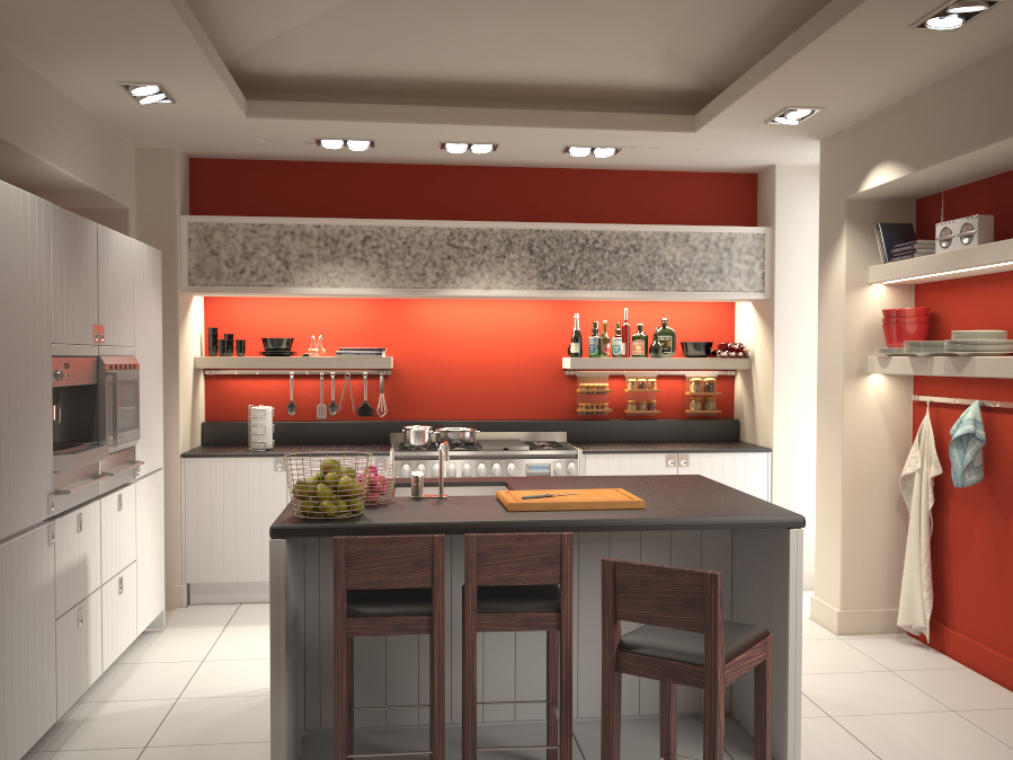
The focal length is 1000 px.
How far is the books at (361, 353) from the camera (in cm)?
727.6
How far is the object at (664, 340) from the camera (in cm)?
760.3
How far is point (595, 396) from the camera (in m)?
7.56
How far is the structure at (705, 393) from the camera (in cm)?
773.7
